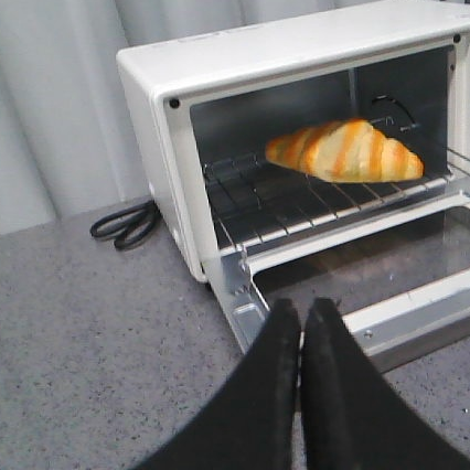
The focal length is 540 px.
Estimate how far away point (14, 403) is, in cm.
40.6
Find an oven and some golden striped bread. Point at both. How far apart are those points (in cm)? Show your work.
Oven: pixel (423, 260), depth ≈ 50.5 cm
Golden striped bread: pixel (339, 150), depth ≈ 48.3 cm
Gap in the image plane ≈ 12.8 cm
Depth gap = 50.5 − 48.3 = 2.2 cm
Total distance = √(gap in the image plane² + depth gap²) = √(12.8² + 2.2²) = 13.0 cm
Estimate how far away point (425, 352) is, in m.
0.402
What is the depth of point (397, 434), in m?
0.067
